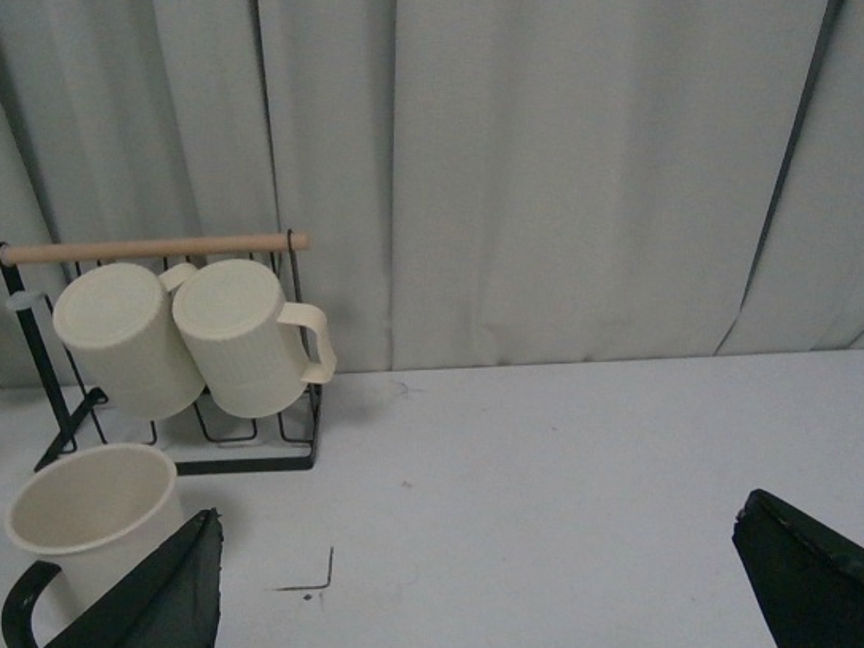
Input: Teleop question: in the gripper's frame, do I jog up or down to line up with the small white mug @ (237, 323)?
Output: down
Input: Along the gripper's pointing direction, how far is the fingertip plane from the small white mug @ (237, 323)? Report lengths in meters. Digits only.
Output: 0.301
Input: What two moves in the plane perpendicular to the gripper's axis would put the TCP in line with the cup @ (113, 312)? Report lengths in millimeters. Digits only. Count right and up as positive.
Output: (-202, -106)
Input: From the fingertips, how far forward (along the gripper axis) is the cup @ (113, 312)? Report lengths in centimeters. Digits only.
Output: 30.7
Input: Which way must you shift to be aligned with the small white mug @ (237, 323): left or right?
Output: left
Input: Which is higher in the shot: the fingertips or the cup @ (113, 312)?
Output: the cup @ (113, 312)
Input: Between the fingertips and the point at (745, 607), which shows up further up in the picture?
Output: the fingertips
